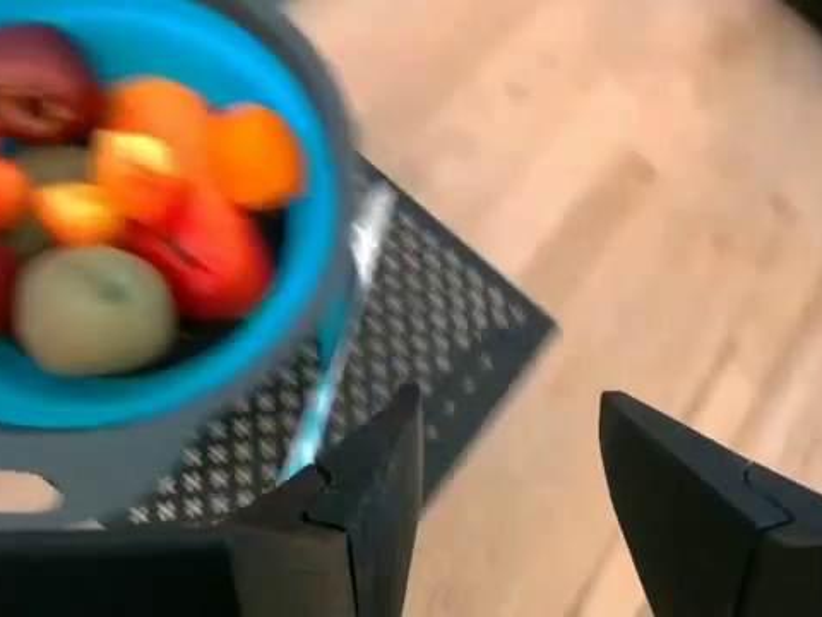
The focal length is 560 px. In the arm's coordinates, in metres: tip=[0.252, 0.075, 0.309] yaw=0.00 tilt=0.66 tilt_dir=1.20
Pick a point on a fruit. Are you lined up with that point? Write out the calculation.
Fruit: at (95, 309)
Going straight down, the gripper lands at: (355, 449)
Error right in the image ≈ -0.107 m
Error up in the image ≈ 0.039 m
Image right, in the arm's axes = (cos(yaw), sin(yaw)) = (cos(0.00), sin(0.00)) = (1.000, 0.000)
Image up, in the arm's axes = (-sin(yaw), cos(yaw)) = (0.000, 1.000)
Move = error right × image right + error up × image up = -0.107 × (1.000, 0.000) + 0.039 × (0.000, 1.000) = (-0.107, 0.039) m
New position = tip + move = (0.252, 0.075) + (-0.107, 0.039) = (0.145, 0.114) m
Distance to move = √((-0.107)² + 0.039²) = 0.114 m
Lined up (within 0.02 m)? 0.114 ≥ 0.02, so no
